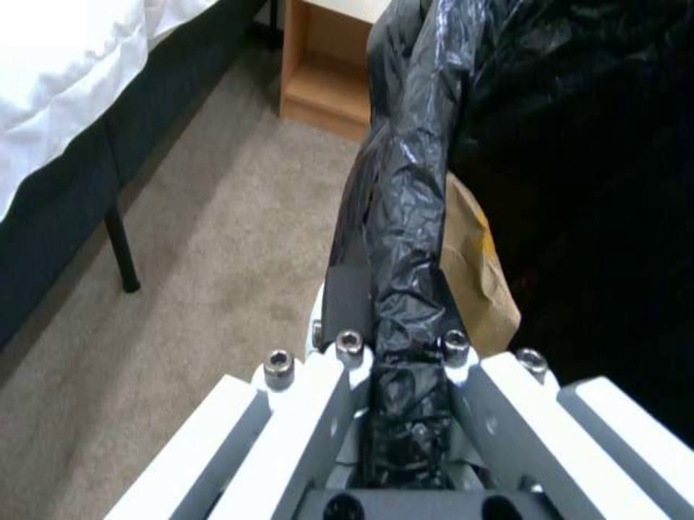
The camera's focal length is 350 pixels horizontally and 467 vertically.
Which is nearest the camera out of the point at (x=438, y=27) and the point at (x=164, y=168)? Between the point at (x=438, y=27) and the point at (x=164, y=168), the one closer to the camera is the point at (x=438, y=27).
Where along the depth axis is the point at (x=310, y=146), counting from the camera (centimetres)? The camera is separated from the point at (x=310, y=146) by 102.3 centimetres.
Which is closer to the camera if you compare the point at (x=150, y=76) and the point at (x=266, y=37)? Depth-wise, of the point at (x=150, y=76) and the point at (x=266, y=37), the nearer is the point at (x=150, y=76).
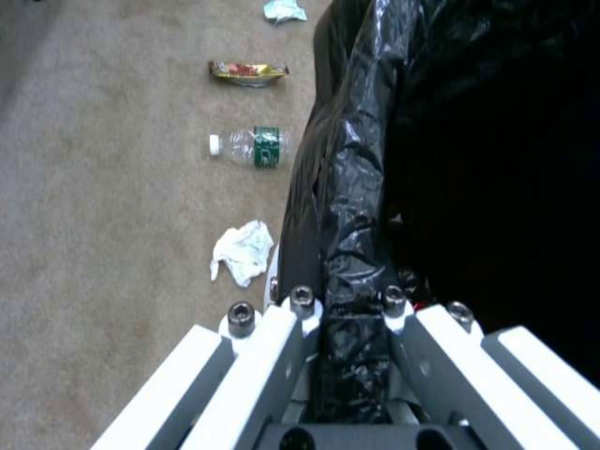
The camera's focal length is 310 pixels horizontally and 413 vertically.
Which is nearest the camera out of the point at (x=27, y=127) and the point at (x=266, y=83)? Between the point at (x=27, y=127) and the point at (x=266, y=83), the one closer to the camera is the point at (x=27, y=127).
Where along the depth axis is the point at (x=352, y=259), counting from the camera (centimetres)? The camera is separated from the point at (x=352, y=259) by 10.0 centimetres.
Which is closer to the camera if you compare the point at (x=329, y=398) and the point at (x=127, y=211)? Depth-wise, of the point at (x=329, y=398) and the point at (x=127, y=211), the nearer is the point at (x=329, y=398).
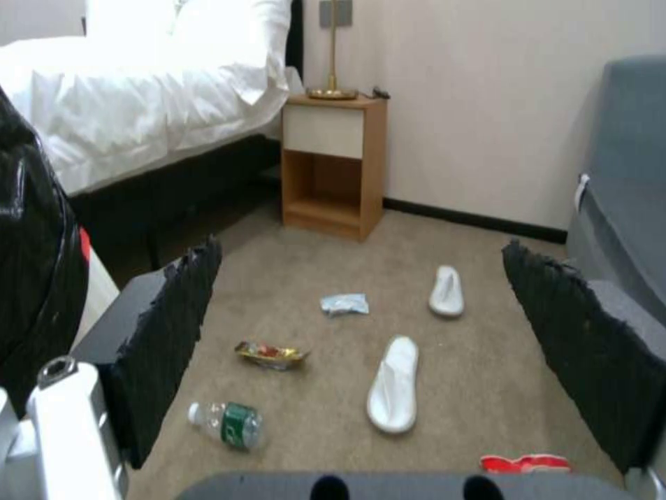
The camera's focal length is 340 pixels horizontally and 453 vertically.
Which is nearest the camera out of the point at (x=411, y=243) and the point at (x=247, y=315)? Between the point at (x=411, y=243) and the point at (x=247, y=315), the one closer to the camera is the point at (x=247, y=315).
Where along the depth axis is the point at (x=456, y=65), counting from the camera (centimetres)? The camera is separated from the point at (x=456, y=65) by 147.5 centimetres.
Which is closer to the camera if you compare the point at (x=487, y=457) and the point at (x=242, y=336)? Depth-wise, of the point at (x=487, y=457) and the point at (x=242, y=336), the nearer is the point at (x=487, y=457).
